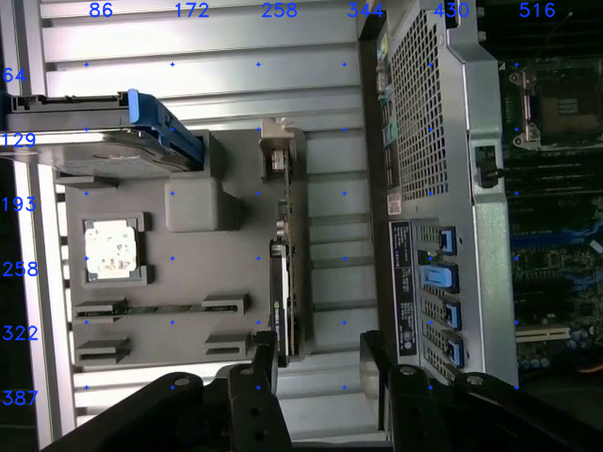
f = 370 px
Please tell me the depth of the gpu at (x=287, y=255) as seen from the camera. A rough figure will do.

The distance from the camera to the gpu at (x=287, y=255) is 264 mm.

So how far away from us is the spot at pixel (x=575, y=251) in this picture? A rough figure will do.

Measured from the camera, the spot at pixel (x=575, y=251) is 328 mm away.

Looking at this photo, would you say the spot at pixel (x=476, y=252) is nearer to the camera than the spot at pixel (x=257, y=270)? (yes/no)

yes

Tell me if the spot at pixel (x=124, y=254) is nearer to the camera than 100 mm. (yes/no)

no

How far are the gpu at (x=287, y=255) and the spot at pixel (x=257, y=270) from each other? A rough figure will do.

Straight-line distance, the gpu at (x=287, y=255) to the spot at pixel (x=257, y=270): 84 mm.

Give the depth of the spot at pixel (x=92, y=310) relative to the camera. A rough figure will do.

The spot at pixel (x=92, y=310) has a depth from the camera of 311 mm.

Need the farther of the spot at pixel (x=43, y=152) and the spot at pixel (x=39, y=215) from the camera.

Comparing the spot at pixel (x=39, y=215) and the spot at pixel (x=43, y=152), the more distant object is the spot at pixel (x=39, y=215).

